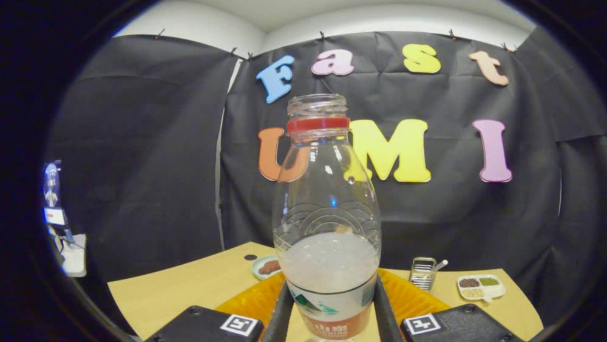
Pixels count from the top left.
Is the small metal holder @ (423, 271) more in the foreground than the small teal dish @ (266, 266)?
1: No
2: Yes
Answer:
2
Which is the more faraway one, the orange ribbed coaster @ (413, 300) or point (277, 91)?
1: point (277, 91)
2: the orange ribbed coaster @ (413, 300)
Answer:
1
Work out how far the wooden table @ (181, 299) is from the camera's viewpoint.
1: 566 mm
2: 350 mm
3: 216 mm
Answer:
2
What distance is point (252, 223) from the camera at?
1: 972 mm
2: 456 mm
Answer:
1
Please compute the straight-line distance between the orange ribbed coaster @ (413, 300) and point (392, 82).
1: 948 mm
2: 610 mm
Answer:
1
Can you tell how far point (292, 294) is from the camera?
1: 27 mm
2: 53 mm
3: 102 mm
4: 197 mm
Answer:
3
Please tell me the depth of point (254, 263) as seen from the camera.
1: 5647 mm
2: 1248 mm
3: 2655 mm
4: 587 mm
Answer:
4
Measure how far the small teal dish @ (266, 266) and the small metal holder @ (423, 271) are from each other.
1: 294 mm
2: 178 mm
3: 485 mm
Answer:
3
